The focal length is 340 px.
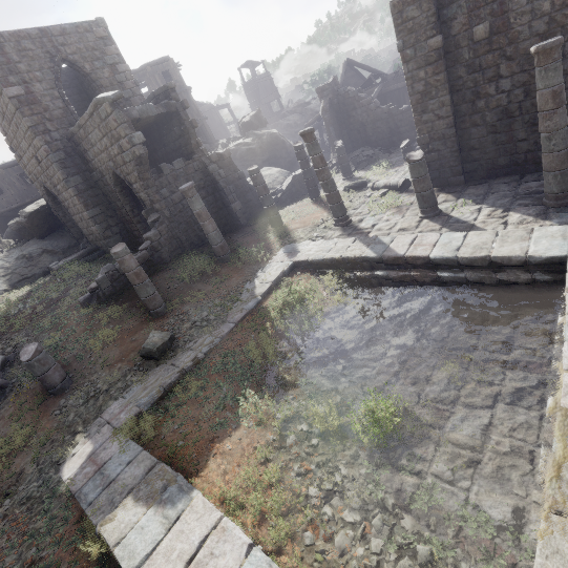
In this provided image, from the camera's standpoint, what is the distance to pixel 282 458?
5.97 metres

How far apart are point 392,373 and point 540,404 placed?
2.33 m

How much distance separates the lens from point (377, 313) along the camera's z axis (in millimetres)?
8437

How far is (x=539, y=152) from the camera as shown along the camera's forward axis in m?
10.8

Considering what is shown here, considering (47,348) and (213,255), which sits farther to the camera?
(213,255)

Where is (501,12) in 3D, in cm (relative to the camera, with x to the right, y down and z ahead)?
(629, -788, 928)

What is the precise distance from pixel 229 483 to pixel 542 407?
5.03 metres

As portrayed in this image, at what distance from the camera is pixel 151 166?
18631 mm

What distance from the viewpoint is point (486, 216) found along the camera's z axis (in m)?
9.79

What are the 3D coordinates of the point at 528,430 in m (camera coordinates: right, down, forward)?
(3.46, 2.06, 4.84)

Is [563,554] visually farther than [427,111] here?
No

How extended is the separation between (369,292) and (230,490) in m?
5.81

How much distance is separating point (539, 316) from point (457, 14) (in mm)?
9503

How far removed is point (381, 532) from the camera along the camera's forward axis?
4.48 meters

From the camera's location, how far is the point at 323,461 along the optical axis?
5660 millimetres

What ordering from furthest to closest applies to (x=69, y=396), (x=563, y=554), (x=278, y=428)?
(x=69, y=396)
(x=278, y=428)
(x=563, y=554)

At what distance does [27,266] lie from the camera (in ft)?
63.9

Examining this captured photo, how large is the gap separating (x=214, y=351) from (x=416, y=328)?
17.3 ft

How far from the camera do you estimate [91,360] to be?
33.8 feet

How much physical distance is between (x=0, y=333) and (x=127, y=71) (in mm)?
14133

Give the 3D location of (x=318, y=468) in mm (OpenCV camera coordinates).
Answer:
(562, 2962, 5578)

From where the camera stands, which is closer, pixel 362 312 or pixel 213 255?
pixel 362 312

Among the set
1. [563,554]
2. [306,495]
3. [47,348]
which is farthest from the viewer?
[47,348]
